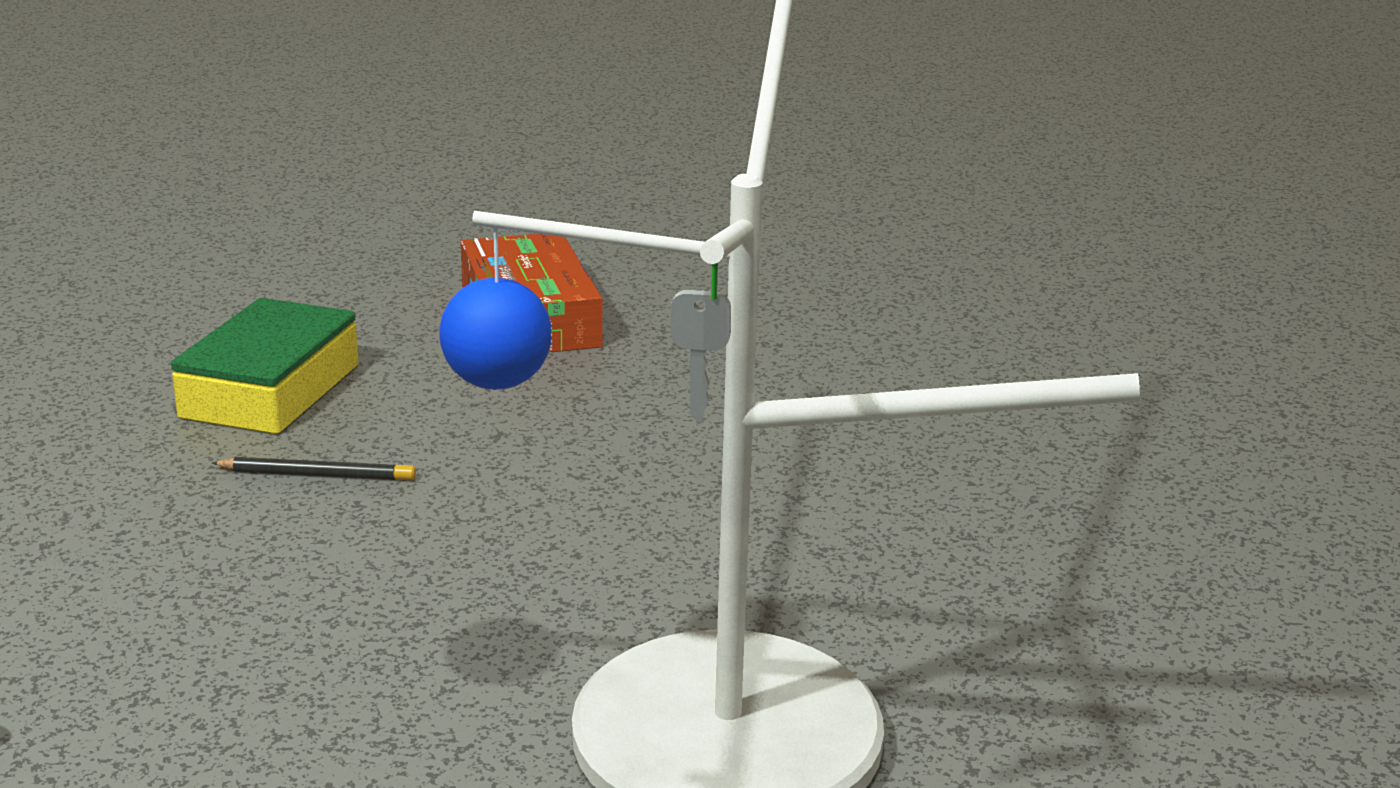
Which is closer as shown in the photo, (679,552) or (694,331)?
(694,331)

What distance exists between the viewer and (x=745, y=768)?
0.694 metres

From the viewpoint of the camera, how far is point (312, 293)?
1.160 meters

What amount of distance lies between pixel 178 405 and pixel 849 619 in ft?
1.354

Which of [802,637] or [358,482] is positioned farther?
[358,482]

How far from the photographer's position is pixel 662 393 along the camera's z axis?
1.033 m

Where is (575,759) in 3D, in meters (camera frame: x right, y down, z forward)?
(-0.051, 0.151, 0.719)

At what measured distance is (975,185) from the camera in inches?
54.72

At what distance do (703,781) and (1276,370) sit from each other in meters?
0.559

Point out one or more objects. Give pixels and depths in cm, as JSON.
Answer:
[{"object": "pen", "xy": [319, 468], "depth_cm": 92.8}, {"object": "ball", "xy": [495, 333], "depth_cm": 64.6}]

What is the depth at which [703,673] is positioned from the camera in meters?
0.752

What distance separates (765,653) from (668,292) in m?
0.450

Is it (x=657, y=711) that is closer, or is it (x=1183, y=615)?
(x=657, y=711)

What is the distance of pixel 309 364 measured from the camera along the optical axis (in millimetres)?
995

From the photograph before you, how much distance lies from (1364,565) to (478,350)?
0.483 meters

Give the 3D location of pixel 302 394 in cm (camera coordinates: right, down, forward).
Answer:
(-22.6, 0.0, 99.2)

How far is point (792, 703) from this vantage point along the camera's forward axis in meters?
0.733

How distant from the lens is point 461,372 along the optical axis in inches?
25.87
